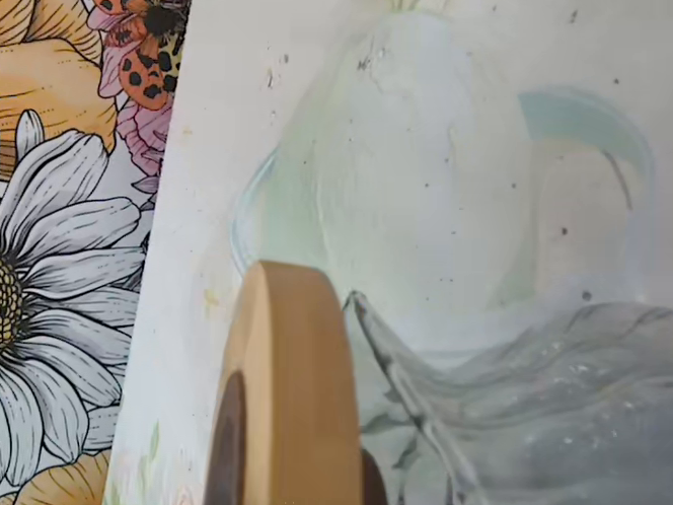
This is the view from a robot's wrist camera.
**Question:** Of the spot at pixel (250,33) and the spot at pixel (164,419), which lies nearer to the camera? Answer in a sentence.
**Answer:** The spot at pixel (250,33) and the spot at pixel (164,419) differ in depth, and the closer of them is the spot at pixel (250,33).

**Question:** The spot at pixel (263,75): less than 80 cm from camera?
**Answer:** yep

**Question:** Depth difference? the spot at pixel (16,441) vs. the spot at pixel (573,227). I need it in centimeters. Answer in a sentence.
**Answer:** Seen from the camera, the spot at pixel (16,441) lies further off than the spot at pixel (573,227) by about 41.5 cm.

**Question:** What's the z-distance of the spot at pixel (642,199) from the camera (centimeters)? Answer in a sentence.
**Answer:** The distance between the lens and the spot at pixel (642,199) is 19.2 cm.

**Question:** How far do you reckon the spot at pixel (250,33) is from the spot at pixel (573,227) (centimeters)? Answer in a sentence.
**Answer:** The real-world distance between the spot at pixel (250,33) and the spot at pixel (573,227) is approximately 28.0 cm.

